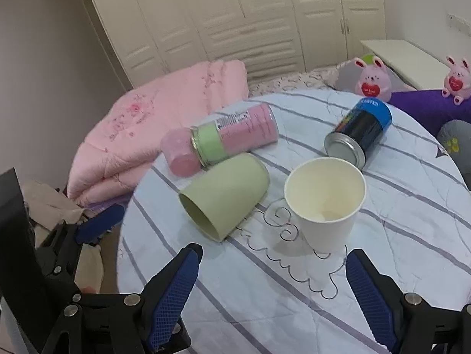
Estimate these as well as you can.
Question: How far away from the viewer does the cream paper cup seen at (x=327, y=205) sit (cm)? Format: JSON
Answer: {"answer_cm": 25.5}

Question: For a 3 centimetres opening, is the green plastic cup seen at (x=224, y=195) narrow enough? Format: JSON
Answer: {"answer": false}

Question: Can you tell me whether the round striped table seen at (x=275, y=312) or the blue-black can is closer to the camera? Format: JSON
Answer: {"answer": "round striped table"}

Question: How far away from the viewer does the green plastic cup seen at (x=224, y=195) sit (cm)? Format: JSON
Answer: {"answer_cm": 26.2}

